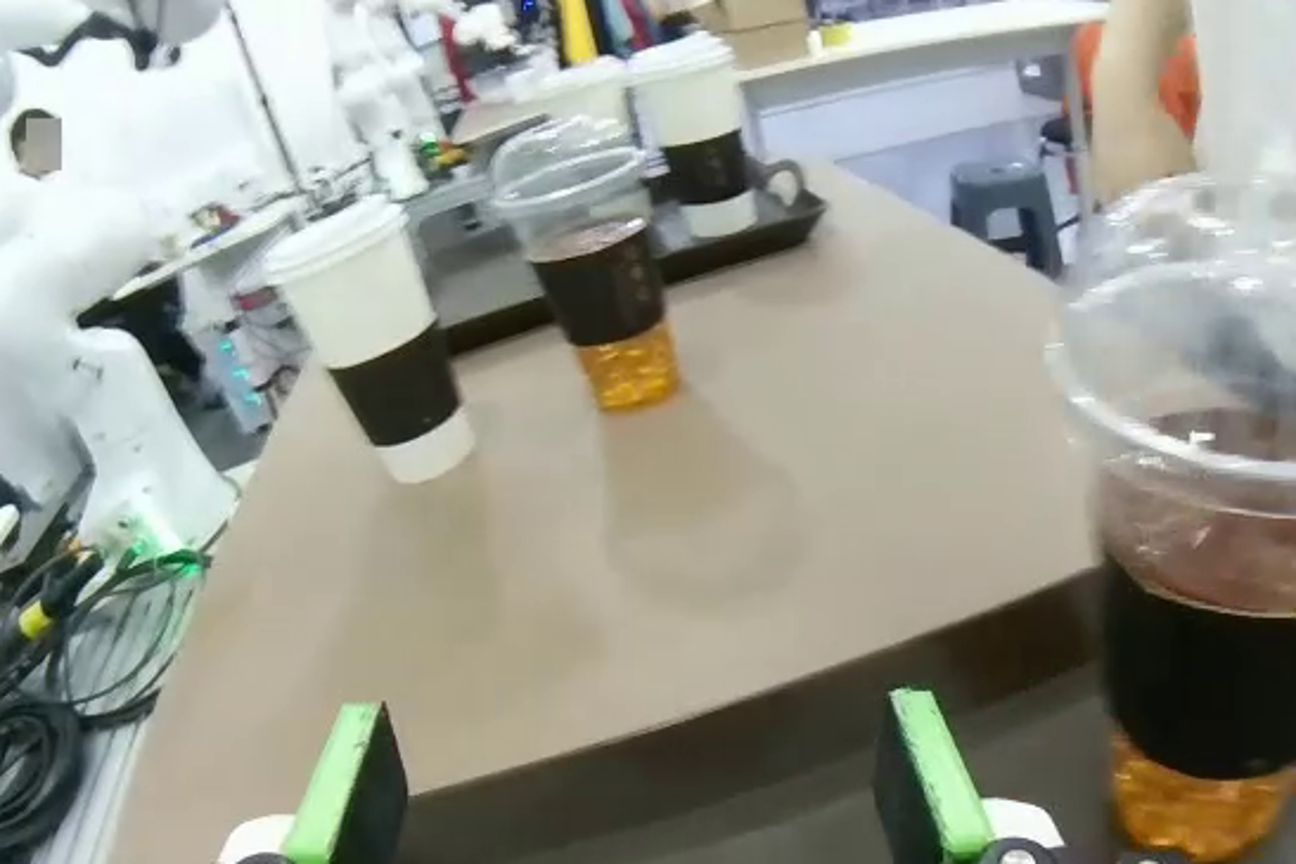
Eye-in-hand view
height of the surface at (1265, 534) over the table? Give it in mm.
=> approximately 138 millimeters
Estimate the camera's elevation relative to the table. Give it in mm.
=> approximately 239 millimeters
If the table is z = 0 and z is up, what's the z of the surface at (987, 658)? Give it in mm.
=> approximately 18 millimeters
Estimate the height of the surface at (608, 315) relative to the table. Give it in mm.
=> approximately 68 millimeters
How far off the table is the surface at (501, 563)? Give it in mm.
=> approximately 0 millimeters
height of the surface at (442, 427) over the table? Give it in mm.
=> approximately 29 millimeters
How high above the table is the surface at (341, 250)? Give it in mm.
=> approximately 156 millimeters
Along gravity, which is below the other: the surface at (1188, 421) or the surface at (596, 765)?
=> the surface at (596, 765)
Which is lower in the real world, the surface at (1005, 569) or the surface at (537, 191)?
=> the surface at (1005, 569)
